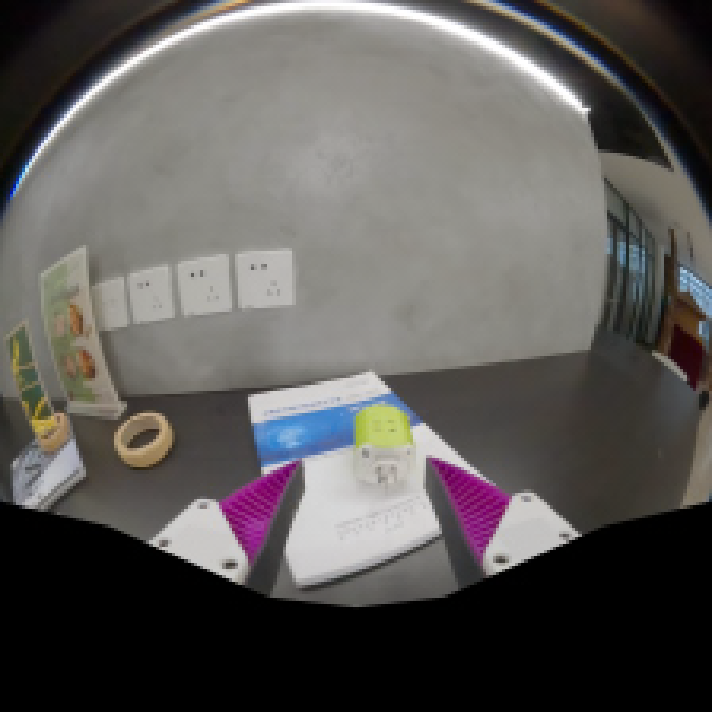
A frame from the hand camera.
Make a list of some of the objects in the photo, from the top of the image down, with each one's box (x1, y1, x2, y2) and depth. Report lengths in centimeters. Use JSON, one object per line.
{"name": "white wall socket", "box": [235, 251, 296, 308], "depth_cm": 41.3}
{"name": "white wall socket", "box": [178, 254, 232, 315], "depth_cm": 39.4}
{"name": "white wall socket", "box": [127, 267, 175, 324], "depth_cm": 36.6}
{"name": "blue white booklet", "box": [248, 372, 480, 588], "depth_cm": 22.4}
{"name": "green white plug adapter", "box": [353, 404, 416, 486], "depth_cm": 25.6}
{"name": "beige tape roll", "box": [114, 413, 175, 467], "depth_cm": 28.7}

